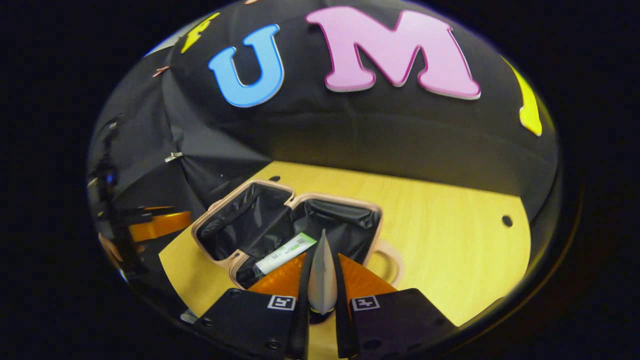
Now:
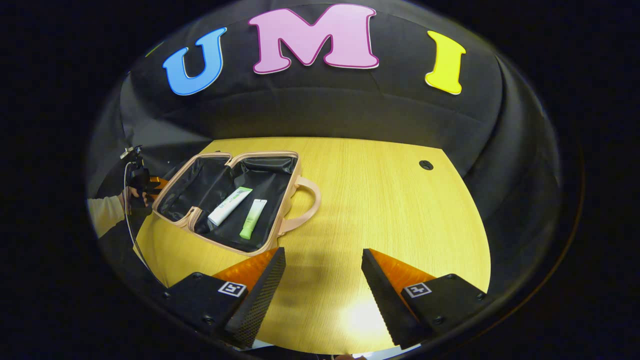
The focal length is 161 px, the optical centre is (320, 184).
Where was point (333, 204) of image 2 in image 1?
[410, 274]
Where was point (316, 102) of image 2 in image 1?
[405, 136]
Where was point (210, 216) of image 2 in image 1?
[258, 264]
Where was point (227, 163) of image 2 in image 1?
[287, 202]
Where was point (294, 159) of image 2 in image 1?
[374, 213]
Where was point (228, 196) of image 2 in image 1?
[284, 244]
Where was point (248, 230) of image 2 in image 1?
hidden
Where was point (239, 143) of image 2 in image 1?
[302, 170]
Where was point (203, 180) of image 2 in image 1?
[256, 216]
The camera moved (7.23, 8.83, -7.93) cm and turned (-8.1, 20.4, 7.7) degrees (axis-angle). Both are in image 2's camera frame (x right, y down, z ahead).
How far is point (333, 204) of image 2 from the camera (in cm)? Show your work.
Same point in image 1: (410, 274)
Lens distortion: too large to triangulate
Depth ≈ 38.8 cm
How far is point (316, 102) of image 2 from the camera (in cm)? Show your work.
Same point in image 1: (405, 136)
Lens distortion: too large to triangulate
Depth ≈ 45.3 cm
